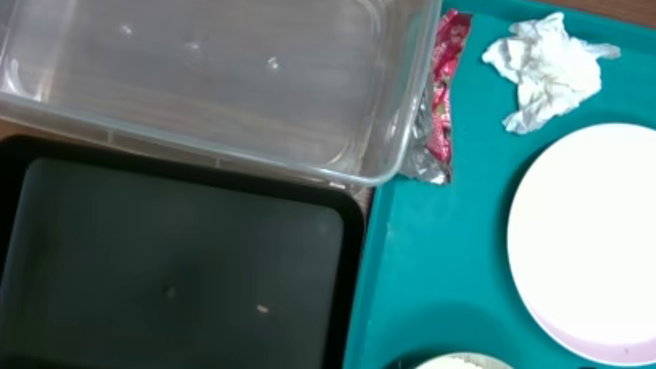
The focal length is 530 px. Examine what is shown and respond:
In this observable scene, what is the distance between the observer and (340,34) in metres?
0.427

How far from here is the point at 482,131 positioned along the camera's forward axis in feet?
1.407

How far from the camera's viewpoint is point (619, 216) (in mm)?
428

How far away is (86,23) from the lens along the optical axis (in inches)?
16.09

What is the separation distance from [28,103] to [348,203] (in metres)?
0.245

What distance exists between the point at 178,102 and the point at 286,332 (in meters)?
0.197

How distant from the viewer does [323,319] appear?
39.8 cm

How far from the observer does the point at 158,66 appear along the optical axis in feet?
1.346

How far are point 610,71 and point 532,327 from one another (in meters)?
0.223

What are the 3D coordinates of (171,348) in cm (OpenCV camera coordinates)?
(-11.8, 12.4, 38.6)

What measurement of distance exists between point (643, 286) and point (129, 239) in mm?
408

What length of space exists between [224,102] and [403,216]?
16.7 cm

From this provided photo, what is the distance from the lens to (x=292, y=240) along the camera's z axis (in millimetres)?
403

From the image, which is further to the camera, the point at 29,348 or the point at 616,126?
the point at 616,126

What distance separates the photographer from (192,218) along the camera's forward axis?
1.308 feet

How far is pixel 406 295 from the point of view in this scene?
16.08 inches

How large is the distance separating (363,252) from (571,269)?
169 mm

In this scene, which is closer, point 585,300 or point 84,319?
point 84,319

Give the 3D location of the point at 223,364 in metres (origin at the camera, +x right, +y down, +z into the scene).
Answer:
(-0.079, 0.136, 0.388)

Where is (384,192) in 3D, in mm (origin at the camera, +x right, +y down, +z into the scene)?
(44, 7, 410)

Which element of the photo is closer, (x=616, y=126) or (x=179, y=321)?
(x=179, y=321)
